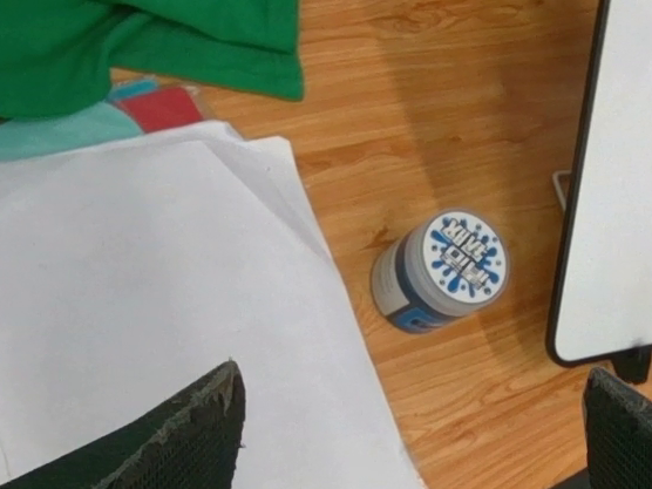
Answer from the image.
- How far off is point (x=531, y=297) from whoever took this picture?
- The camera sees point (x=531, y=297) at a depth of 55.5 centimetres.
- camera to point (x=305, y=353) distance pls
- The depth of point (x=305, y=353) is 45.6 centimetres.
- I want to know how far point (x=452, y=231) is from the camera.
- In this image, the depth of point (x=452, y=231) is roughly 46.0 centimetres.
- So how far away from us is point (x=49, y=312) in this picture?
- The camera is separated from point (x=49, y=312) by 39.7 centimetres.
